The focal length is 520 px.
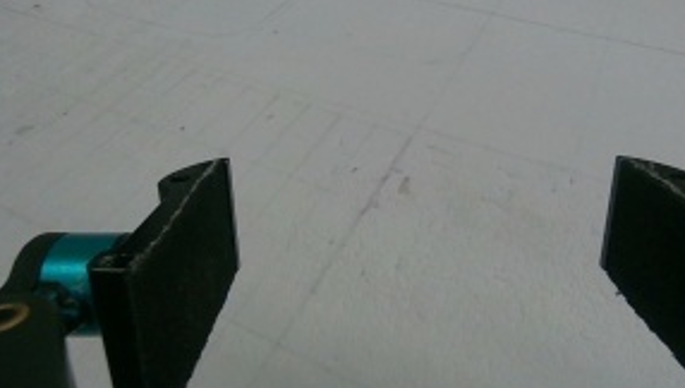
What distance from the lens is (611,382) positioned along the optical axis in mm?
170

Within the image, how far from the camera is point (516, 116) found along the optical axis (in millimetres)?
261

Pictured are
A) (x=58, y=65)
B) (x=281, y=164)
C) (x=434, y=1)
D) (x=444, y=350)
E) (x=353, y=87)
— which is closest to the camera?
(x=444, y=350)

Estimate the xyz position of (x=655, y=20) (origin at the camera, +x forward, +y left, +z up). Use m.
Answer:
(0.315, -0.199, 0.110)

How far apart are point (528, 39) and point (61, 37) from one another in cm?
29.5

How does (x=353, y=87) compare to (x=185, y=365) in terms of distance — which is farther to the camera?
(x=353, y=87)

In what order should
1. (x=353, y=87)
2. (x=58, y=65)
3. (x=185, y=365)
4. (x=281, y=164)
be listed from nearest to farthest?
1. (x=185, y=365)
2. (x=281, y=164)
3. (x=353, y=87)
4. (x=58, y=65)

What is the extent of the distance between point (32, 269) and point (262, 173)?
17.0cm

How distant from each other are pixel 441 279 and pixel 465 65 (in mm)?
144

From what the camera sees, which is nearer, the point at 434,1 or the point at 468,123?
the point at 468,123

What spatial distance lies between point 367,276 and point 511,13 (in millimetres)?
219

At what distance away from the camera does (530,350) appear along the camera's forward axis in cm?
17.9

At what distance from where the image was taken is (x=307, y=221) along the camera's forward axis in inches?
8.78

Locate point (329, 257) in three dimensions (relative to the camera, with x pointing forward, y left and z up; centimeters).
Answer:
(21.0, 0.5, -2.5)

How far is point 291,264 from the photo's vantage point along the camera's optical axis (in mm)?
209

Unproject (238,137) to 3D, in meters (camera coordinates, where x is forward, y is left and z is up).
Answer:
(0.262, 0.052, 0.028)

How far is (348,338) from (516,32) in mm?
224

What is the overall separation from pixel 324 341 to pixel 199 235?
0.360 ft

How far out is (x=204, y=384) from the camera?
179 mm

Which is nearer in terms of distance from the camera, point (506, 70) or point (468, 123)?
point (468, 123)

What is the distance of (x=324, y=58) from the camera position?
30.4 cm

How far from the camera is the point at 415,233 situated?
0.215 metres

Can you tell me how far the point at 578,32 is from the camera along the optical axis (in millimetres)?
310
